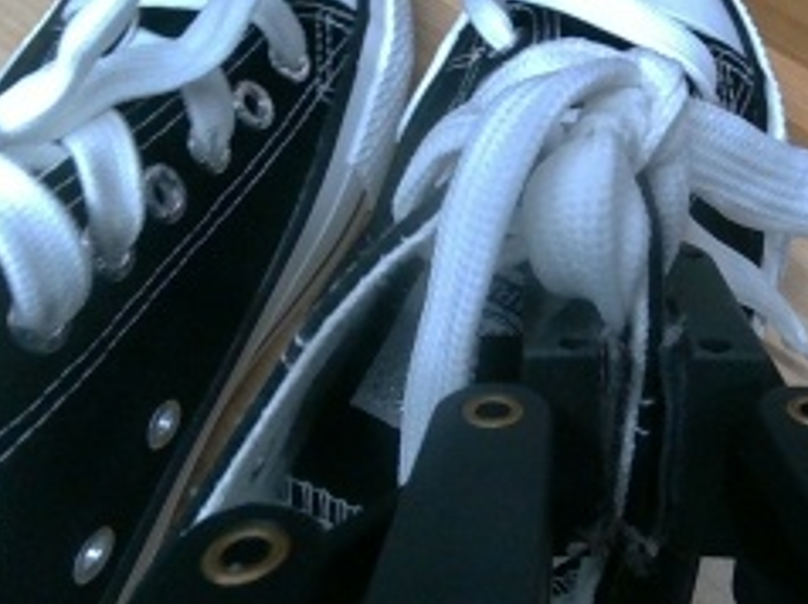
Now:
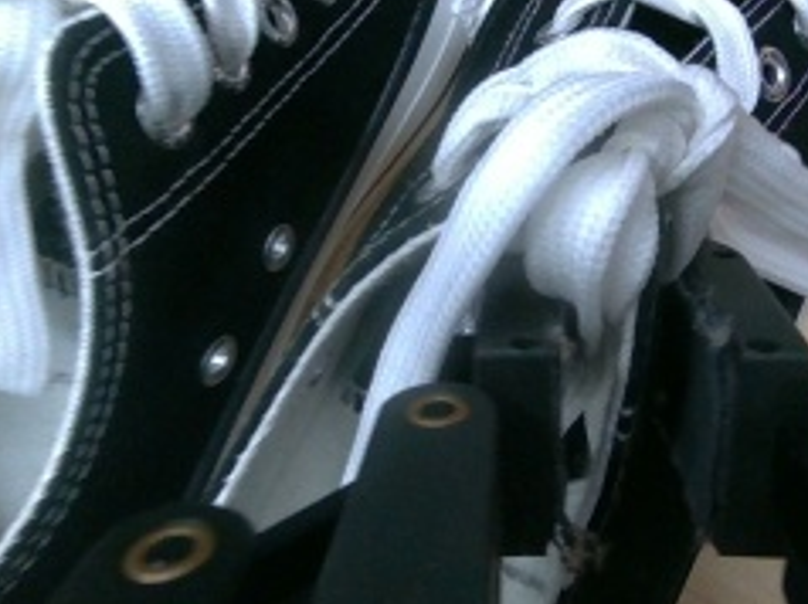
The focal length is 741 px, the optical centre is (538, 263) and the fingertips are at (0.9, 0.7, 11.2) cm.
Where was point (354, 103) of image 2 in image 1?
[247, 266]
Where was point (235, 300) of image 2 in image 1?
[113, 488]
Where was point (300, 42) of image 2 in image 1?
[189, 215]
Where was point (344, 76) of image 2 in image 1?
[236, 241]
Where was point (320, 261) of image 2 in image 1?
[210, 427]
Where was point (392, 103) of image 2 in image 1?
[287, 257]
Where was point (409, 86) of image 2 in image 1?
[305, 238]
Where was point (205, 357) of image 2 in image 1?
[79, 554]
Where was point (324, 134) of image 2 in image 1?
[214, 301]
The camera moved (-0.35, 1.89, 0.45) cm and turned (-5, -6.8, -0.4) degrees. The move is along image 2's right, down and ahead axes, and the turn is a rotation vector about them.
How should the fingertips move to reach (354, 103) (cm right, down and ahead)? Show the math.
Same point in image 1: (247, 266)
Lens distortion: small
Corrected for the turn = (247, 266) rotated by (5, 6.8, 0.4) degrees = (344, 201)
Disparity in y = 201 - 103 = 98 px
Pixels from centre = 201 - 263 = -62 px
Depth = (focal length * move down - pixels from centre * move ahead) / disparity = (741 * 1.89 - (-62) * 0.45) / 98 = (1400.49 - (-27.9)) / 98 = 1428.39 / 98 = 14.6 cm
Right of the camera = (x - centre x) * depth / focal length = (354 - 538) * 14.6 / 741 = -3.6 cm
Down from the camera = (y - centre y) * depth / focal length = (103 - 263) * 14.6 / 741 = -3.2 cm
Offset = (right, down, depth) - fingertips = (-3.6, -3.2, 14.6) - (0.9, 0.7, 11.2) = (-4.5, -3.9, 3.4) cm
Between the fingers? no
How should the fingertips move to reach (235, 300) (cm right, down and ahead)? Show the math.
Same point in image 1: (113, 488)
Lens distortion: small
Corrected for the turn = (113, 488) rotated by (5, 6.8, 0.4) degrees = (229, 406)
Disparity in y = 406 - 300 = 106 px
Pixels from centre = 406 - 263 = 143 px
Depth = (focal length * move down - pixels from centre * move ahead) / disparity = (741 * 1.89 - 143 * 0.45) / 106 = (1400.49 - 64.35) / 106 = 1336.14 / 106 = 12.6 cm
Right of the camera = (x - centre x) * depth / focal length = (235 - 538) * 12.6 / 741 = -5.2 cm
Down from the camera = (y - centre y) * depth / focal length = (300 - 263) * 12.6 / 741 = 0.6 cm
Offset = (right, down, depth) - fingertips = (-5.2, 0.6, 12.6) - (0.9, 0.7, 11.2) = (-6.1, -0.1, 1.4) cm
Between the fingers? no
